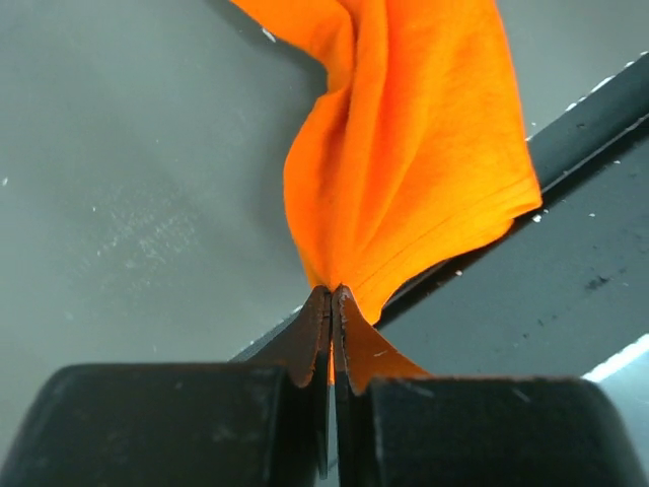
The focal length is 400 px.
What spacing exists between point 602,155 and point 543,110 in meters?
0.051

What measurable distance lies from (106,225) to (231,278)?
67 mm

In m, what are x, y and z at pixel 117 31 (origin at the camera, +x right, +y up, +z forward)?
(-0.094, 0.093, 0.172)

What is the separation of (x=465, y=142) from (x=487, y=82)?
2.9 cm

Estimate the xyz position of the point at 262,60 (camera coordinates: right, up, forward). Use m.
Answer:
(-0.031, 0.085, 0.183)

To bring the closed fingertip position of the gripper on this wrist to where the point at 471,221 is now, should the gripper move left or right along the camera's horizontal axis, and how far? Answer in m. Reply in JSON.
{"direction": "right", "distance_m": 0.067}

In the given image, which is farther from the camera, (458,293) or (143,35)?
(458,293)

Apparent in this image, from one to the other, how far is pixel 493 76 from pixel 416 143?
50 mm

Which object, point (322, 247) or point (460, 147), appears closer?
point (322, 247)

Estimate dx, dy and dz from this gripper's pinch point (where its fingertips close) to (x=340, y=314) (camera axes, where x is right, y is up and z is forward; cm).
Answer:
(0.2, -0.1, -3.7)

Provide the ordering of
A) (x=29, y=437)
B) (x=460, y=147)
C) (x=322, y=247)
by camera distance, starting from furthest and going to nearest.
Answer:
(x=460, y=147) → (x=322, y=247) → (x=29, y=437)

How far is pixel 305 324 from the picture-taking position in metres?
0.104

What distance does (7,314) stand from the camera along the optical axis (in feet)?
0.678

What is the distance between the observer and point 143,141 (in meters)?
0.188

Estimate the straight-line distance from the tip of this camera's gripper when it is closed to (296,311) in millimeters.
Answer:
82

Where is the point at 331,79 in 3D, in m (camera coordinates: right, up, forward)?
(0.001, 0.073, 0.174)

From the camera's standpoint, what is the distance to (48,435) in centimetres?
3.1

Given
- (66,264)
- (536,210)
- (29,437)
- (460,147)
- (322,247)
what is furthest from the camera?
(536,210)

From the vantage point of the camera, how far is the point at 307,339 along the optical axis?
93 mm

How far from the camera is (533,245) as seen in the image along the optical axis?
0.747 ft

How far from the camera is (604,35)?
0.644ft

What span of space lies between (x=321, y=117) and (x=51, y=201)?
0.139 metres

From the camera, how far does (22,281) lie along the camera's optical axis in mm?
202

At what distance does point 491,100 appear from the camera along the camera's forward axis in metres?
0.182

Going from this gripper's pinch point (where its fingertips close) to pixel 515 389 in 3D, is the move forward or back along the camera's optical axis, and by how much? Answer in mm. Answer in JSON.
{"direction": "back", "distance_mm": 117}

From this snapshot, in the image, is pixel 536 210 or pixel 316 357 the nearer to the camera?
pixel 316 357

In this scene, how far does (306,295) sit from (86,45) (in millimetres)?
158
